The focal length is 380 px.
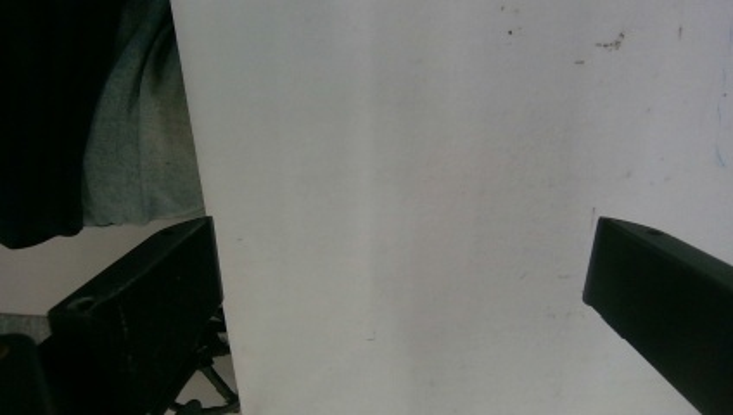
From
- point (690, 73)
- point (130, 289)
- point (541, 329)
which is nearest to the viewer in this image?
point (130, 289)

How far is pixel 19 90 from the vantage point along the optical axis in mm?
270

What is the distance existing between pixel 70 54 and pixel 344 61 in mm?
222

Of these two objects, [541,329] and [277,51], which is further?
[541,329]

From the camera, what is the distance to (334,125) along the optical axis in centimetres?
22.0

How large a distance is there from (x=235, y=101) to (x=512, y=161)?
166mm

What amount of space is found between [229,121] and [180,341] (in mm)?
173

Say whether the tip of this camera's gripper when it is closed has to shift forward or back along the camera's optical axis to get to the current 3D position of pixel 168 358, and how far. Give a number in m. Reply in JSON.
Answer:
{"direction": "back", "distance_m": 0.040}

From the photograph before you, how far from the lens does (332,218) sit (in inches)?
9.21

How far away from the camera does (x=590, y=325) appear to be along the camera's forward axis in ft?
0.789

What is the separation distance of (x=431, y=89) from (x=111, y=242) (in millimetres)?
903

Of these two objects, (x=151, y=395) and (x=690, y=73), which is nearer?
(x=151, y=395)

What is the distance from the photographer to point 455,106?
213mm

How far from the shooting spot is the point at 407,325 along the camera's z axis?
0.249 m

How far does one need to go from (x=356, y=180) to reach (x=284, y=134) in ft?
0.168

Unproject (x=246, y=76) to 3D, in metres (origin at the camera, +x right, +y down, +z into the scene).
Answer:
(-0.069, -0.075, 0.217)

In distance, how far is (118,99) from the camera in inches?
11.94

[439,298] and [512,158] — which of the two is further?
[439,298]

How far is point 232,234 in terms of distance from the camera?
24.1cm

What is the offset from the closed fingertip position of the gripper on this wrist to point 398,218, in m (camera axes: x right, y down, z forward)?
(0.011, 0.001, 0.119)

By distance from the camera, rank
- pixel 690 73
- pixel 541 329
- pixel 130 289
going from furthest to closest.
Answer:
pixel 541 329 → pixel 690 73 → pixel 130 289

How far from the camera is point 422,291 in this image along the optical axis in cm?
24.2

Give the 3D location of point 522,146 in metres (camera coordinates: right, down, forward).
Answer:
(0.091, -0.035, 0.216)

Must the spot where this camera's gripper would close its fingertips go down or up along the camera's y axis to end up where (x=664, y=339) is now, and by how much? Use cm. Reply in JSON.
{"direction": "down", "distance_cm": 2.0}

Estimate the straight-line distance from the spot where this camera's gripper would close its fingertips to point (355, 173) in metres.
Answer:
0.118

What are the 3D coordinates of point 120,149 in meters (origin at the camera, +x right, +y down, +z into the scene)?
(-0.205, -0.048, 0.311)

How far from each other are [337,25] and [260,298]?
176 millimetres
